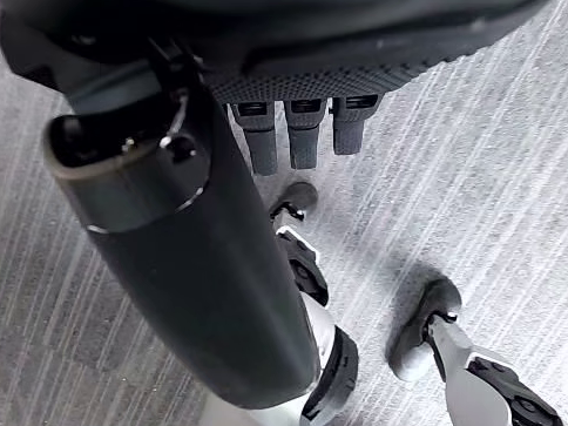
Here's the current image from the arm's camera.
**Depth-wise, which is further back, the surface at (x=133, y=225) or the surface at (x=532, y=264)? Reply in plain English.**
Between the surface at (x=133, y=225) and the surface at (x=532, y=264), the more distant from the lens is the surface at (x=532, y=264).

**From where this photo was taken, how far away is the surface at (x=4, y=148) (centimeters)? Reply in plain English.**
The surface at (x=4, y=148) is at a depth of 56.8 centimeters.

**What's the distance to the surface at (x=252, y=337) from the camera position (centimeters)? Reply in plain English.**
The surface at (x=252, y=337) sits 9.0 centimeters from the camera.

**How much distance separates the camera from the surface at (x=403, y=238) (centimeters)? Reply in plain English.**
Seen from the camera, the surface at (x=403, y=238) lies at a depth of 60.7 centimeters.

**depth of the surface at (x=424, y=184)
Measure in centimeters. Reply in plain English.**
The surface at (x=424, y=184) lies at roughly 59.0 centimeters from the camera.

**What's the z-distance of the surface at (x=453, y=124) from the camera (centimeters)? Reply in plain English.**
Along the camera's viewing axis, the surface at (x=453, y=124) is 57.0 centimeters out.

